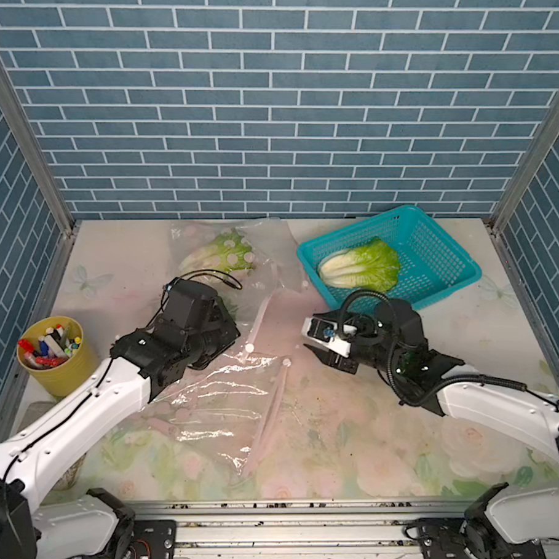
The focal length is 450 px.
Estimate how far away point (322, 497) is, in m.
0.81
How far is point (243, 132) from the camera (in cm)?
105.7
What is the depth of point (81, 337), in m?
0.83
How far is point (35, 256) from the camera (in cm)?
111.4
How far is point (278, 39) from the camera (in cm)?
89.7
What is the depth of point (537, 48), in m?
0.91
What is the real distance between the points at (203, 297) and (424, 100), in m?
0.70
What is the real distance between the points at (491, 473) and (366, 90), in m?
0.80
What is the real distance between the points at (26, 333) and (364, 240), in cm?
77.1
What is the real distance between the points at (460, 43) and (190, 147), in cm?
62.1
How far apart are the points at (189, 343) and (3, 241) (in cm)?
58.4
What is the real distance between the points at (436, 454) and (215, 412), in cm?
42.8
